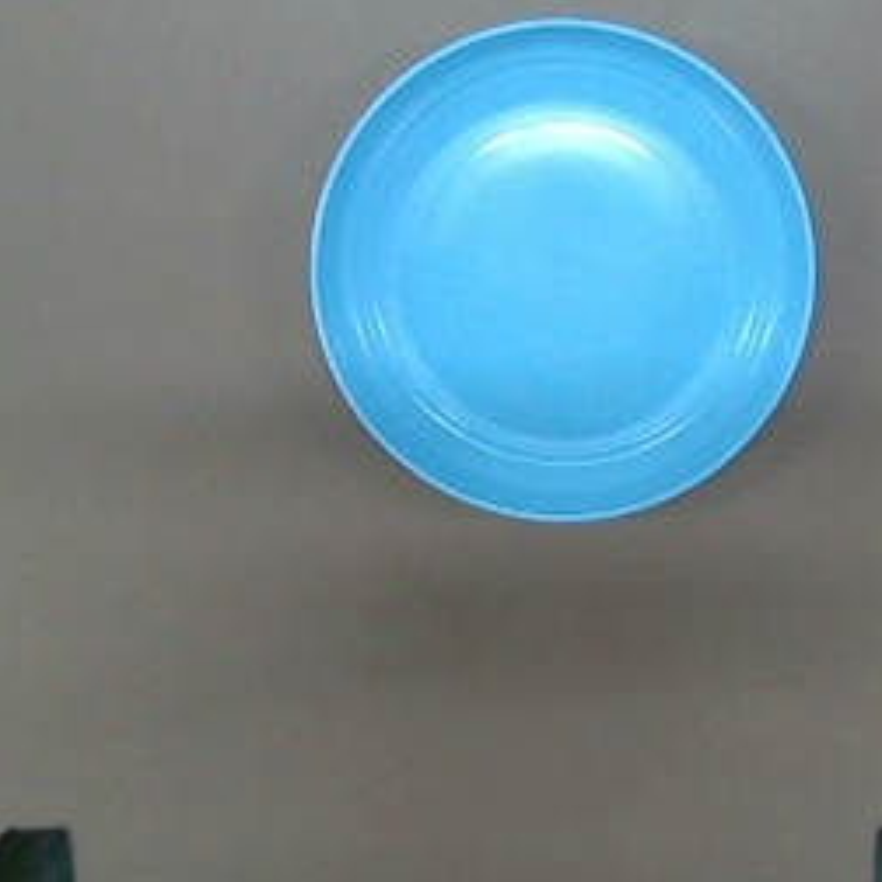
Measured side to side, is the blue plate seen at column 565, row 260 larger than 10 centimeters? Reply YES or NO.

YES

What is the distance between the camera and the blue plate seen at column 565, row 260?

About 55 centimeters

